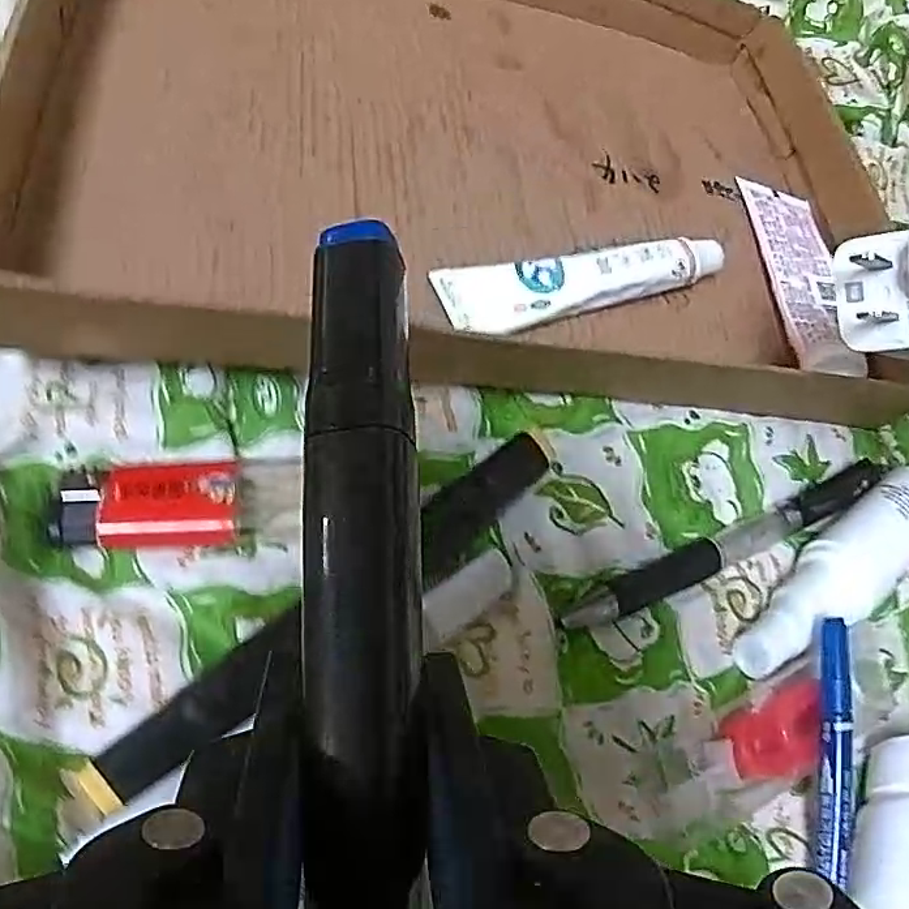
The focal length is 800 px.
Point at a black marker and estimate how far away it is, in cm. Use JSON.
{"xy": [363, 558], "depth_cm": 10.3}
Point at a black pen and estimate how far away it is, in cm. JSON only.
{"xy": [677, 573], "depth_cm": 20.8}
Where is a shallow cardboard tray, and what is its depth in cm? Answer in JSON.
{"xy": [161, 311], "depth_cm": 16.8}
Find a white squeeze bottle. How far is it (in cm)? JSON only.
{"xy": [845, 571], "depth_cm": 19.8}
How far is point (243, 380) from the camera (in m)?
0.215
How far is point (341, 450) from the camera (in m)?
0.110
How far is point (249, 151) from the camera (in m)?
0.227
